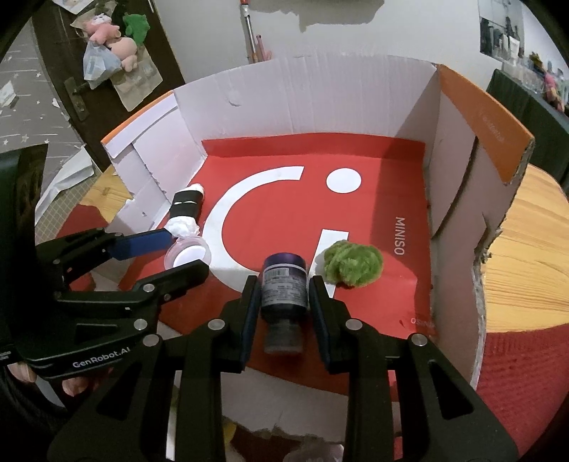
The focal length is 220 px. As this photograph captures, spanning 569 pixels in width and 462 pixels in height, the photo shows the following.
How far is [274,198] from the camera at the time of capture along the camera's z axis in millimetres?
197

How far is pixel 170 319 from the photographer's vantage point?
140 mm

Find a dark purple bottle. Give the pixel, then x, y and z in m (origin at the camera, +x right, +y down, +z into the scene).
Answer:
(284, 284), at (0.000, 0.031, 0.112)

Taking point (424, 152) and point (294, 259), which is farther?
point (424, 152)

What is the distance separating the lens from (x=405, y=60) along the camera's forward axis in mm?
110

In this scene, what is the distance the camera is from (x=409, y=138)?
0.524 feet

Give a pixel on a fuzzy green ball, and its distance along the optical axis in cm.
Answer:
[353, 263], 11.3 cm

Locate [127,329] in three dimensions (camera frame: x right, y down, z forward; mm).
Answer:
(-69, 46, 70)

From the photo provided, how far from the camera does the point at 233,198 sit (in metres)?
0.208

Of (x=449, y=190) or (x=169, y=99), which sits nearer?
(x=449, y=190)

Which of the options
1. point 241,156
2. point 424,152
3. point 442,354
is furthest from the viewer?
point 241,156

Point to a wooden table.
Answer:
(526, 248)

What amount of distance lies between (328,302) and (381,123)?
15.5cm

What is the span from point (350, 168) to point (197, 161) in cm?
18.9

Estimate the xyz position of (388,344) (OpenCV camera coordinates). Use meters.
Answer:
(0.040, 0.046, 0.069)

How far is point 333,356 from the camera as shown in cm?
6.7

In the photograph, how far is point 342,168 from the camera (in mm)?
198

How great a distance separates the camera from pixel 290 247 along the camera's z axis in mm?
162

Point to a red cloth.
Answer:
(515, 373)

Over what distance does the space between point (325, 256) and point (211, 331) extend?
0.081 meters

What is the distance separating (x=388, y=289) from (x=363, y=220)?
59 millimetres
